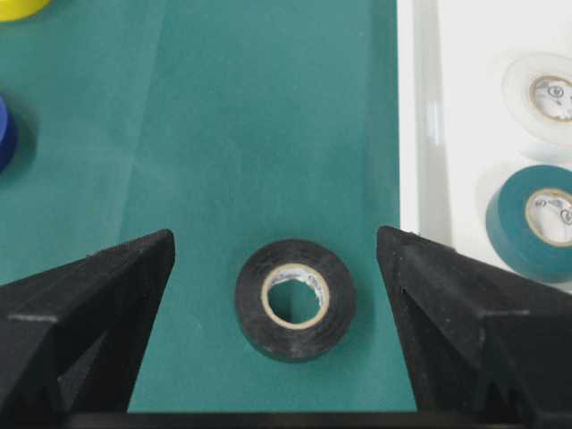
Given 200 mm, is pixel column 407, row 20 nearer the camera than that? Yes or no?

No.

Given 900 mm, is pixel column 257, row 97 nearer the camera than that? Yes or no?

Yes.

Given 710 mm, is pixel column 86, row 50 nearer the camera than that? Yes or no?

Yes.

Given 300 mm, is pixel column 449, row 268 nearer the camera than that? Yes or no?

Yes.

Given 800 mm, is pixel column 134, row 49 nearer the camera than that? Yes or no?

Yes.

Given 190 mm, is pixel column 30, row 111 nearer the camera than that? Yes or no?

No.

